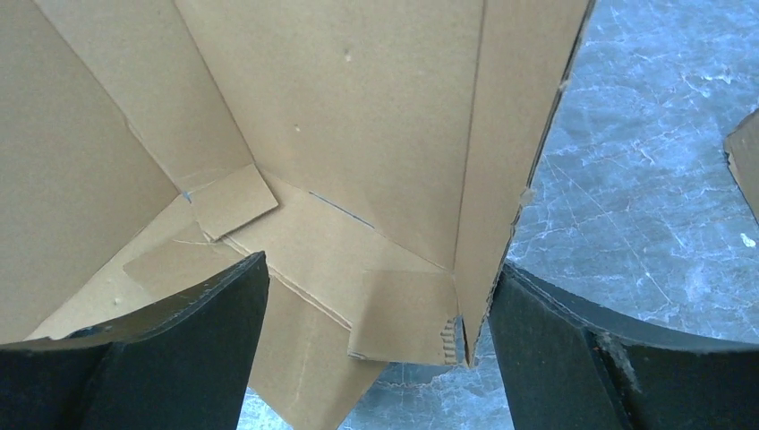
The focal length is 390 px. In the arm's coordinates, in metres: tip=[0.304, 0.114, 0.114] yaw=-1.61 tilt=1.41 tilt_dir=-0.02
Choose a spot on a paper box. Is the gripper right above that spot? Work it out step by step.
Paper box: pixel (317, 132)
Going straight down, the gripper lands at: (386, 313)
Gap right in the image: about -0.033 m
Gap up in the image: about 0.085 m
Image right, in the arm's axes = (cos(yaw), sin(yaw)) = (cos(-1.61), sin(-1.61)) = (-0.039, -0.999)
Image up, in the arm's axes = (-sin(yaw), cos(yaw)) = (0.999, -0.039)
Move = gap right * image right + gap up * image up = -0.033 * (-0.039, -0.999) + 0.085 * (0.999, -0.039) = (0.086, 0.030) m
Target = tip + move = (0.304, 0.114) + (0.086, 0.030) = (0.390, 0.144) m
Distance to move = sqrt(0.086^2 + 0.030^2) = 0.091 m
Lined up (within 0.02 m)? 0.091 >= 0.02, so no
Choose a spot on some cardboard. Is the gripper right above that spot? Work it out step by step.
Cardboard: pixel (741, 142)
Going straight down, the gripper lands at: (386, 313)
Gap right in the image: about 0.245 m
Gap up in the image: about 0.116 m
Image right, in the arm's axes = (cos(yaw), sin(yaw)) = (cos(-1.61), sin(-1.61)) = (-0.039, -0.999)
Image up, in the arm's axes = (-sin(yaw), cos(yaw)) = (0.999, -0.039)
Move = gap right * image right + gap up * image up = 0.245 * (-0.039, -0.999) + 0.116 * (0.999, -0.039) = (0.106, -0.249) m
Target = tip + move = (0.304, 0.114) + (0.106, -0.249) = (0.410, -0.135) m
Distance to move = sqrt(0.106^2 + (-0.249)^2) = 0.271 m
Lined up (within 0.02 m)? 0.271 >= 0.02, so no
